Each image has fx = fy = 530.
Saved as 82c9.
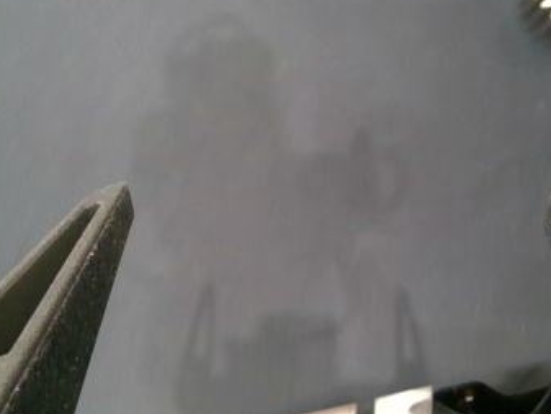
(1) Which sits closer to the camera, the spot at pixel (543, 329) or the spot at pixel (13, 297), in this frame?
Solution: The spot at pixel (13, 297)
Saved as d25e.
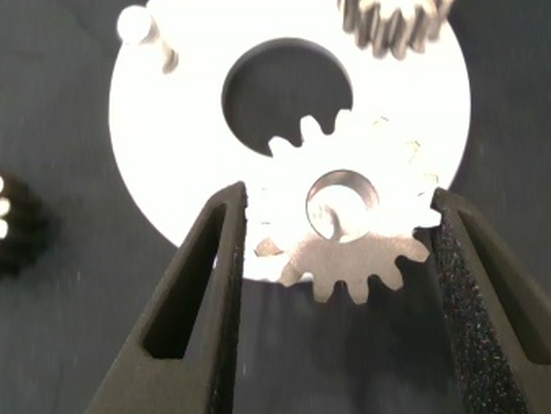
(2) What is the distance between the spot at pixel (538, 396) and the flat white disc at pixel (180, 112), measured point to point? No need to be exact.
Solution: Approximately 16 centimeters
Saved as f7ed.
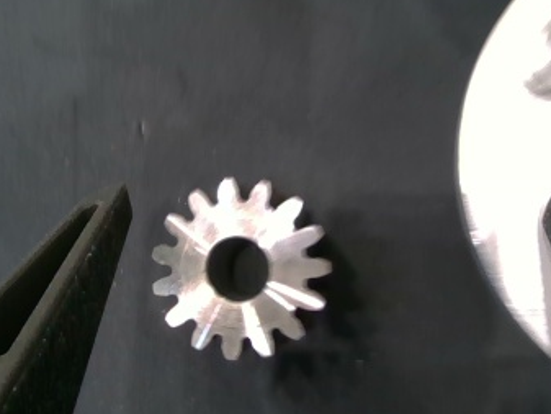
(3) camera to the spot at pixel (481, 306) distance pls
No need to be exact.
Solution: Approximately 14 centimeters
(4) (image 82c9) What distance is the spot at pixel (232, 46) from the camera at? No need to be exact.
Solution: Approximately 32 centimeters
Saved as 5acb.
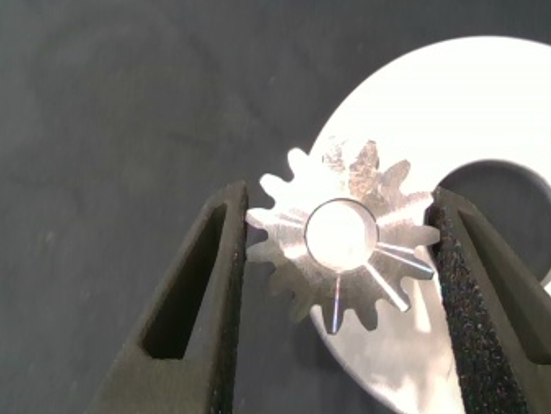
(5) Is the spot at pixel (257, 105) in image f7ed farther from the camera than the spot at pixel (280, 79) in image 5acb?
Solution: Nope
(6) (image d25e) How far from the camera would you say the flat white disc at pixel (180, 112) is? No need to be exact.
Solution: Approximately 20 centimeters
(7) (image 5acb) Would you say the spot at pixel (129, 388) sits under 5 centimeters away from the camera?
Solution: Nope
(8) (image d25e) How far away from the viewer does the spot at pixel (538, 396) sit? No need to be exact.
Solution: Approximately 7 centimeters
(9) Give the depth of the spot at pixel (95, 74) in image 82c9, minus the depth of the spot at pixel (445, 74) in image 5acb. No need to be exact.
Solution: 13 centimeters
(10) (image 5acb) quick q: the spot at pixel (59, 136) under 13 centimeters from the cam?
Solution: Nope
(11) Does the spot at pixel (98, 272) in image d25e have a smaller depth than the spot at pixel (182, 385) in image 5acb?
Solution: Nope
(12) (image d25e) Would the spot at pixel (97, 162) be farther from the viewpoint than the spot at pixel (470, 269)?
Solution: Yep
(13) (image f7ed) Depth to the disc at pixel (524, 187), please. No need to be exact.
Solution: Approximately 13 centimeters
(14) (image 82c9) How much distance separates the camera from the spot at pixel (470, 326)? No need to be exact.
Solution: Approximately 29 centimeters
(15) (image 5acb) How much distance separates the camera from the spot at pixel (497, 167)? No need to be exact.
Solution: Approximately 19 centimeters
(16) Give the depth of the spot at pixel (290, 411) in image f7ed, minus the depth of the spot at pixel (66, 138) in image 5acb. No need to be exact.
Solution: -5 centimeters
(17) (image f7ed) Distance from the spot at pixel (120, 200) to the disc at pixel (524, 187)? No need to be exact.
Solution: Approximately 10 centimeters
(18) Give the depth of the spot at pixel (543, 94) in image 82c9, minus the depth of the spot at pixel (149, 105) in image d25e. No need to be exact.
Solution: 10 centimeters
